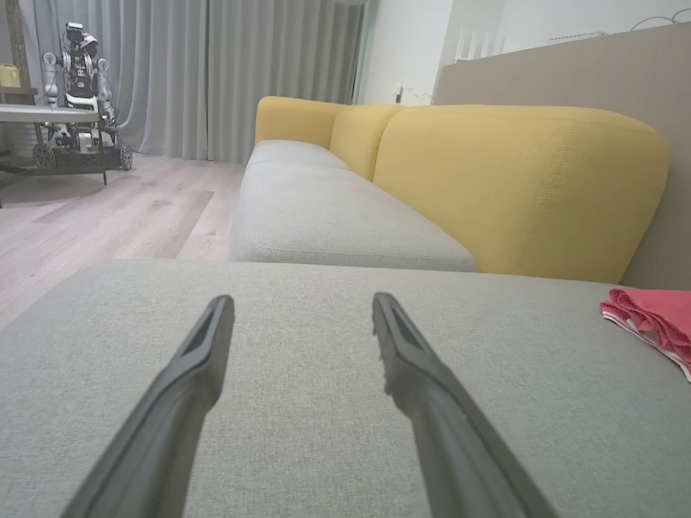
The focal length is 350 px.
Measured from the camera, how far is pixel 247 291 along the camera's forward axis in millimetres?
454

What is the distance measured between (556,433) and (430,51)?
6.747 ft

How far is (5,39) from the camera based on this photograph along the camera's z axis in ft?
7.263

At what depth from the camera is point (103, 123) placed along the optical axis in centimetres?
227.6

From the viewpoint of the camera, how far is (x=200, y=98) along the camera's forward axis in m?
3.197

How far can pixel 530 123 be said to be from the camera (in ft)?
2.666

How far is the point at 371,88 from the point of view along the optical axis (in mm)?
2816

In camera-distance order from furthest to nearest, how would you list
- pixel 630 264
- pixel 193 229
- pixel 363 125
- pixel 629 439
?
pixel 363 125, pixel 193 229, pixel 630 264, pixel 629 439

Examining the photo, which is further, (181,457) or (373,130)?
(373,130)

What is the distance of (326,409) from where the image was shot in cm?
29.9

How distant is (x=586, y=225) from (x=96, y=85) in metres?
2.866

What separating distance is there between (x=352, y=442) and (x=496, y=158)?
0.782 meters

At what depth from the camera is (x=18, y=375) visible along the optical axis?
0.276 metres

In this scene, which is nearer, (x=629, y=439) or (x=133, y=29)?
(x=629, y=439)

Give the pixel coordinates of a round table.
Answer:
(11, 115)

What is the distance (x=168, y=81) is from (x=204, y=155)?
0.761 m

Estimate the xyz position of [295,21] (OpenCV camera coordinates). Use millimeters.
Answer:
(-466, -2236, 3167)

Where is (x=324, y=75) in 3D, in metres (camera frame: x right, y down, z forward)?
(-0.205, -1.814, 3.392)
